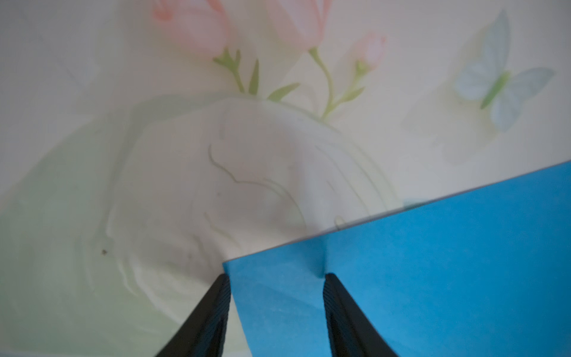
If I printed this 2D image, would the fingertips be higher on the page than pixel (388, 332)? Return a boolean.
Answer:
True
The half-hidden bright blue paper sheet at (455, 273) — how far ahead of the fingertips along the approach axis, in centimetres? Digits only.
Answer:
1.1
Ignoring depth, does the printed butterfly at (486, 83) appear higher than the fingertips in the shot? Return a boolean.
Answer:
True
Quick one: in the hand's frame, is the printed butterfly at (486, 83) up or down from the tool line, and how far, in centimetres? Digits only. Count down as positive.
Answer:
-8.1
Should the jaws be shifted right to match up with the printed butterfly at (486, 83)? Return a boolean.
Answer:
True
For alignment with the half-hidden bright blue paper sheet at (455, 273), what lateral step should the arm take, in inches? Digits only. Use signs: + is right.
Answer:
+3.7
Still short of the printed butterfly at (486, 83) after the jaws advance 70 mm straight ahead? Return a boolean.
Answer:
False
